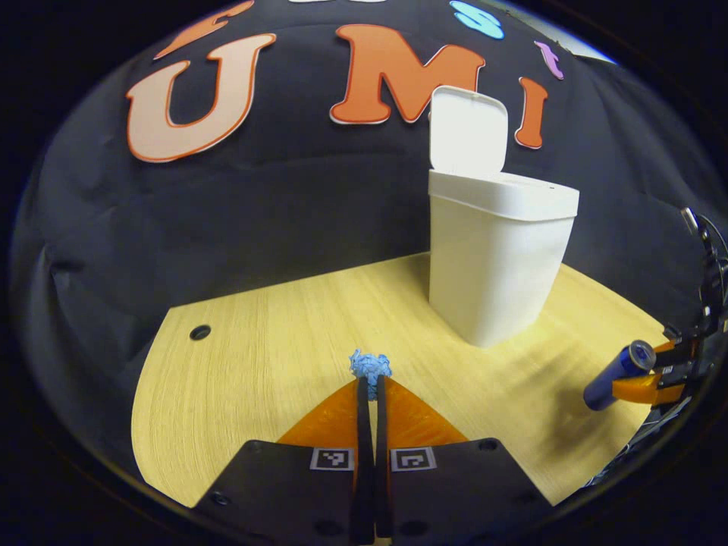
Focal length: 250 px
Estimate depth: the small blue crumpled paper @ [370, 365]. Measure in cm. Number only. 15.1
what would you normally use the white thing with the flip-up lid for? throwing away trash
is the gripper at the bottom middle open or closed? closed, or very nearly
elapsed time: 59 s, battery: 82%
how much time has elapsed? 59 seconds have elapsed.
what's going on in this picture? a gripper with orange fingers is at a wooden table with a white lidded bin on it, while another gripper on the right is at a blue can, with colourful letters on the dark cloth behind.
